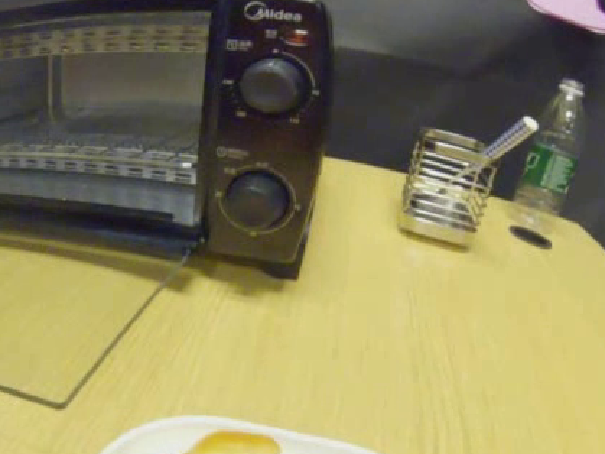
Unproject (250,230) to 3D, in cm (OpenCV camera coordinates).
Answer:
(-3.0, 0.2, 27.5)

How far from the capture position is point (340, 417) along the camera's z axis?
0.664 ft

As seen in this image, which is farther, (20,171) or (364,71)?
(364,71)

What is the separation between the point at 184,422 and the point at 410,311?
185 millimetres

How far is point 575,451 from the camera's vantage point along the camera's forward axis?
19.8 centimetres

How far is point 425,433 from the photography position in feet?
0.655

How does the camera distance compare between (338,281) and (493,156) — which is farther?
(493,156)

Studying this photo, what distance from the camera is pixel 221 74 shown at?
24.3 centimetres

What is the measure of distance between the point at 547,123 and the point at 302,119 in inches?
16.71

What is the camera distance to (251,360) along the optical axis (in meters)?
0.233

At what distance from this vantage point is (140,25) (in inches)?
11.01

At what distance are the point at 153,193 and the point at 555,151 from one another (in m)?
0.472

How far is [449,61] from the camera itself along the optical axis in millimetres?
697

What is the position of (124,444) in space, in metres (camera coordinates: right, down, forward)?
(-0.069, 0.095, 0.153)

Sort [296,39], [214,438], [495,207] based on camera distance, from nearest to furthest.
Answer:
1. [214,438]
2. [296,39]
3. [495,207]

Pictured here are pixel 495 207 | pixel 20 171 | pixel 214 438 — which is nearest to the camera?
pixel 214 438

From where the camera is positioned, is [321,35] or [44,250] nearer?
[321,35]

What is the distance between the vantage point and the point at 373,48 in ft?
2.294

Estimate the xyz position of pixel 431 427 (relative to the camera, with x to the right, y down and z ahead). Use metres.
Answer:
(0.067, 0.107, 0.204)

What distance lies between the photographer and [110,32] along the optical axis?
291 mm

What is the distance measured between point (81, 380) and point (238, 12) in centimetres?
23.3

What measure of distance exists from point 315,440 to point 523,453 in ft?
0.384

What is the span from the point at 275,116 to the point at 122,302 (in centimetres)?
15.4
